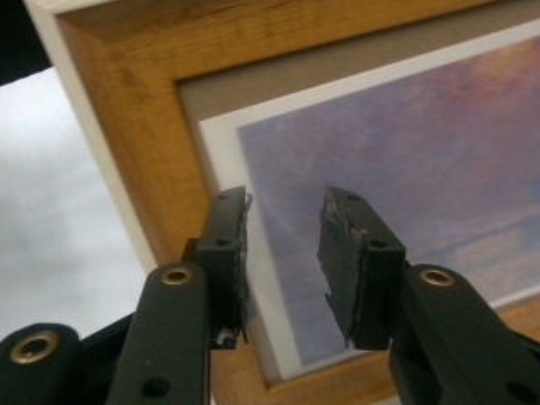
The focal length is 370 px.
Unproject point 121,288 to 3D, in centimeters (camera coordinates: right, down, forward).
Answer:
(-10.0, 5.8, 24.4)

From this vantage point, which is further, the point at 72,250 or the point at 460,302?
the point at 72,250

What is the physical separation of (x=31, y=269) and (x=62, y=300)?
41 millimetres

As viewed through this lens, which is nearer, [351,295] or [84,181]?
[351,295]

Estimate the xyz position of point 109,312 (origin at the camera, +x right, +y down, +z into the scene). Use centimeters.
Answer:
(-10.4, 7.1, 23.4)

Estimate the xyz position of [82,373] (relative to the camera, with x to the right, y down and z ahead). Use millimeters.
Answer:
(-30, 27, 57)

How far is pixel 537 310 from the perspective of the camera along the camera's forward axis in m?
0.194

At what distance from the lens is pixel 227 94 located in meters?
0.119

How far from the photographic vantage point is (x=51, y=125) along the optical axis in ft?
1.194

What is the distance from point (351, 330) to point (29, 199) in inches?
12.32

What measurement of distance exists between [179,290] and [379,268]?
3.9cm

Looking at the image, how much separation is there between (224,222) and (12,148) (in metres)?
0.361

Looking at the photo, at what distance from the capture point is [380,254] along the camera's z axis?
7.5 centimetres

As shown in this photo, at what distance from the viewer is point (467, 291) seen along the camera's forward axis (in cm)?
6.7

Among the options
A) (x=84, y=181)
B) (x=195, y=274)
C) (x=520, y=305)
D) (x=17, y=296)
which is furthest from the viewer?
(x=84, y=181)

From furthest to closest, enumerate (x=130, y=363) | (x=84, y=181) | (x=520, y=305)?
(x=84, y=181) > (x=520, y=305) > (x=130, y=363)

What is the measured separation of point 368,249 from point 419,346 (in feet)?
0.064

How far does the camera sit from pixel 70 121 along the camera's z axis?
0.366m

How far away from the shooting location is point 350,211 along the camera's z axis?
91 mm

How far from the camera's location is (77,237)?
27.3 cm

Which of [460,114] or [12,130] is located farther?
[12,130]

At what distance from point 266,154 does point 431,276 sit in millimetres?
58

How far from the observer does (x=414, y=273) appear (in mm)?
72
